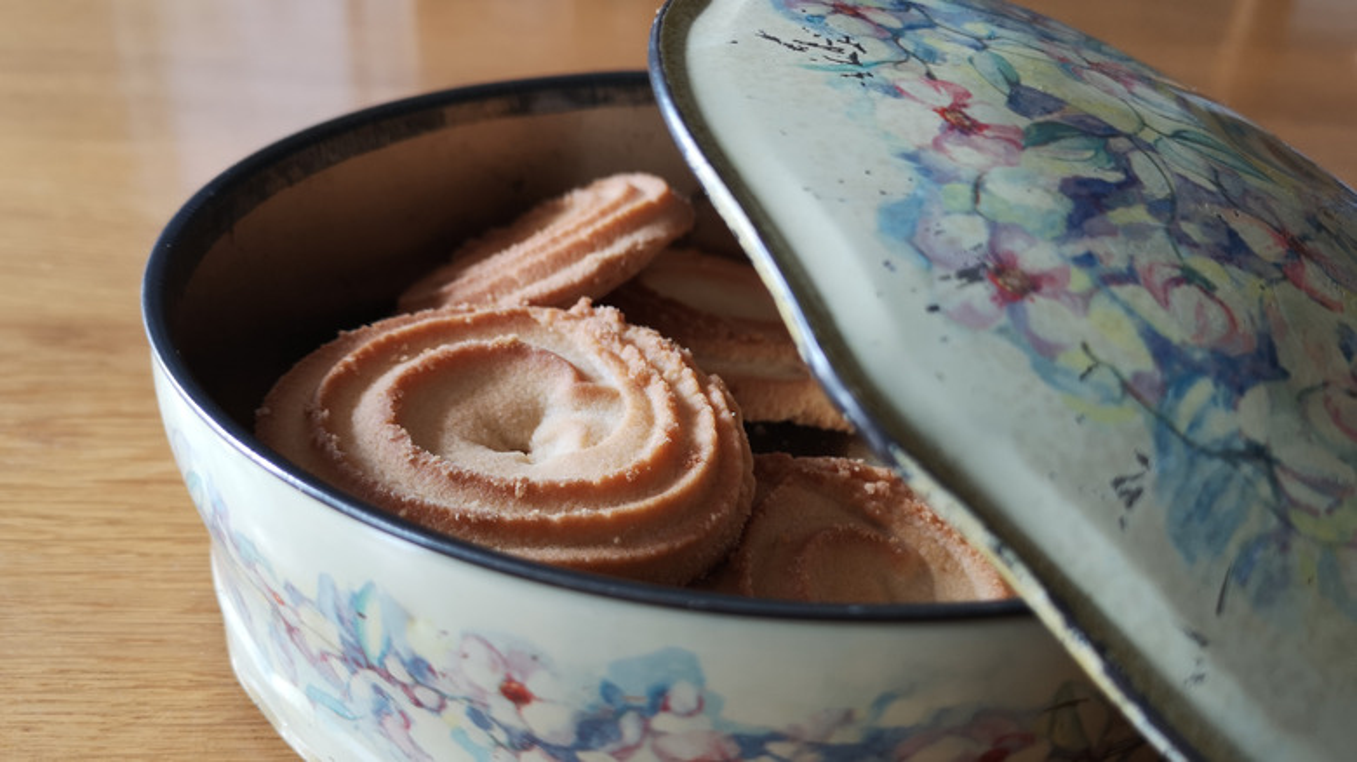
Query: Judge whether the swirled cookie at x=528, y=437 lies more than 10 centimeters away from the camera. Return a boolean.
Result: true
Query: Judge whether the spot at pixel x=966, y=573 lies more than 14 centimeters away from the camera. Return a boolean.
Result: true
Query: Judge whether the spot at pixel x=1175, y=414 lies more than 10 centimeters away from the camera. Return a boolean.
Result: true
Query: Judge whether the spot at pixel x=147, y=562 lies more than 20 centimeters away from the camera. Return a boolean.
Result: true
